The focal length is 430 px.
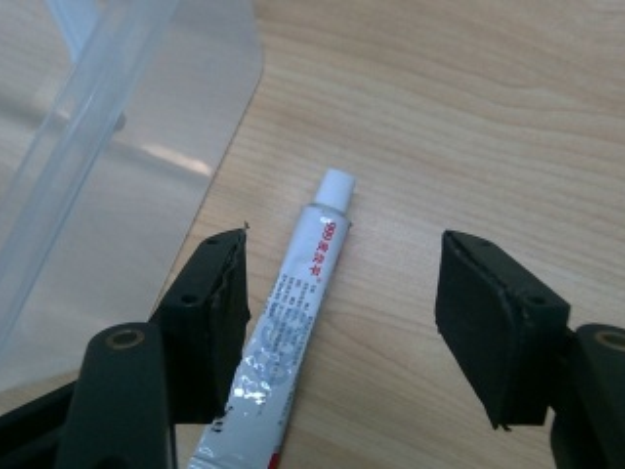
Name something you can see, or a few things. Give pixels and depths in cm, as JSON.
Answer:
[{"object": "tube", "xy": [290, 313], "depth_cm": 16.3}]

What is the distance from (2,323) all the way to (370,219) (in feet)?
0.554

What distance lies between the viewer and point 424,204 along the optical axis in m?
0.188

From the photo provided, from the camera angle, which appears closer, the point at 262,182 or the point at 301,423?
the point at 301,423

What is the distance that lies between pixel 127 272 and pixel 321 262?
88mm

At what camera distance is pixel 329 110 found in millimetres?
198

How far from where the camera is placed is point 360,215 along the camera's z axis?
0.618 feet

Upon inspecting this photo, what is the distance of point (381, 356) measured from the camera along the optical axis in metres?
0.177

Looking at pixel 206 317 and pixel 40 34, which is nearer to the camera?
pixel 206 317

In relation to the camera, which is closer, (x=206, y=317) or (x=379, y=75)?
(x=206, y=317)

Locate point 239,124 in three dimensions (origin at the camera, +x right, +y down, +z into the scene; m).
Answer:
(-0.034, -0.052, 0.198)

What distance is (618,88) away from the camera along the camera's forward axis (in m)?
0.193

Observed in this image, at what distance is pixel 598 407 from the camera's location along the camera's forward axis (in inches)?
2.24

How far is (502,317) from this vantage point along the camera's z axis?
7.5 cm

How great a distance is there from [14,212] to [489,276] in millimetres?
204

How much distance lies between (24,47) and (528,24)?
247 millimetres

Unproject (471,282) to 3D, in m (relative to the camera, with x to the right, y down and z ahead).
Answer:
(0.032, 0.010, 0.086)

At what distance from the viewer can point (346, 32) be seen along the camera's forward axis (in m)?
0.205
